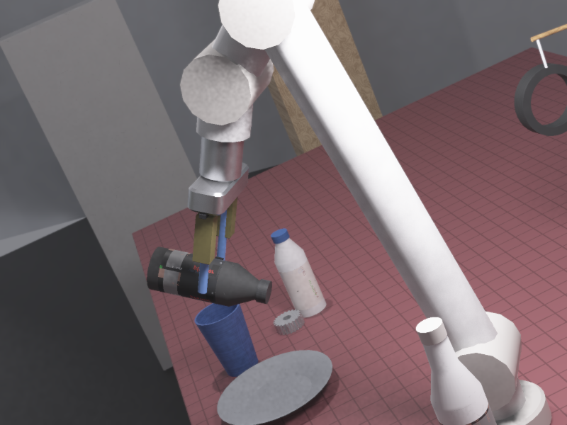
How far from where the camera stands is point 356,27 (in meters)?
5.041

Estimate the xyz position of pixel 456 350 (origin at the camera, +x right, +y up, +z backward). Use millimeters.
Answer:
(208, -166, -1271)

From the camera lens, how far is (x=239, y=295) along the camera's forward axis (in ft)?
4.376

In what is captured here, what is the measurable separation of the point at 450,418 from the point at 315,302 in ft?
2.206

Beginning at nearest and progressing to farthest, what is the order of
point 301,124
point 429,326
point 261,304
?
point 429,326 < point 261,304 < point 301,124

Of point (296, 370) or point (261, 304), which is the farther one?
point (261, 304)

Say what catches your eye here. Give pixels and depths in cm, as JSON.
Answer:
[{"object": "bottle", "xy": [452, 380], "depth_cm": 116.7}, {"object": "cup", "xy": [227, 337], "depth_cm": 170.6}]

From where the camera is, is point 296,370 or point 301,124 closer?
point 296,370

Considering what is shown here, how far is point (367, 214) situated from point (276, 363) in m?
0.536

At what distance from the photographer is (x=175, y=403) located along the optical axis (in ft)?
11.688

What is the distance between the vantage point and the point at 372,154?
1.192m

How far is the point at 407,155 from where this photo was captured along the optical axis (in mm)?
2381

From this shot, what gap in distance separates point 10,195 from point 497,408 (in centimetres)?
517.7

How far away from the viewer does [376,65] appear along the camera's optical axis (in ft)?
16.720

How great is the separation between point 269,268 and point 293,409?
1.948 feet

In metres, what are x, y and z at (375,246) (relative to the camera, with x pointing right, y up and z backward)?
(0.173, -0.065, -1.997)

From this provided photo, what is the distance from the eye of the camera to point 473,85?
8.713 ft

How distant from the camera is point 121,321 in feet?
14.448
